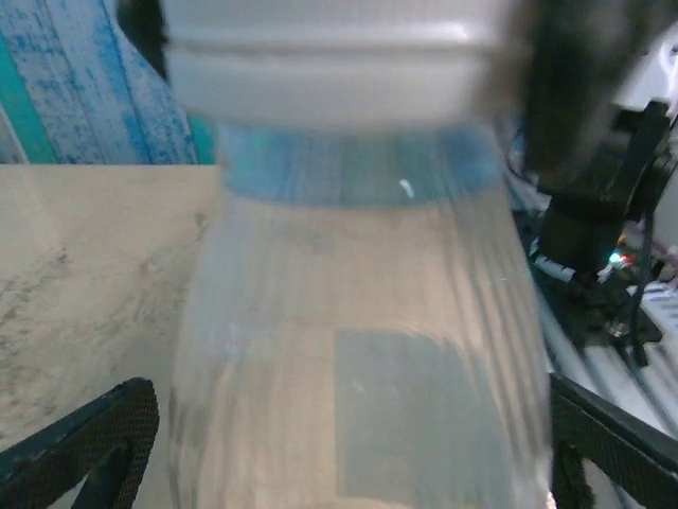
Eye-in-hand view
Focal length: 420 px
So which is further, the spot at pixel <652, 407> or the spot at pixel <628, 491>?
The spot at pixel <652, 407>.

How far away from the viewer does the spot at pixel <33, 247> sit? A rough figure will do.
435 mm.

What's the depth to the spot at pixel <139, 60>? A rough figure will do.
589 mm.

What's the range from the camera to the spot at pixel <179, 233>? A rough figure will do.
455 mm.

From where the camera sits, does the spot at pixel <521, 181> lie nearer than the spot at pixel <78, 328>? (Y/N)
N.

Please give distance of the spot at pixel <652, 407> from the spot at pixel <628, 491>. A rough figure will do.
272 mm.

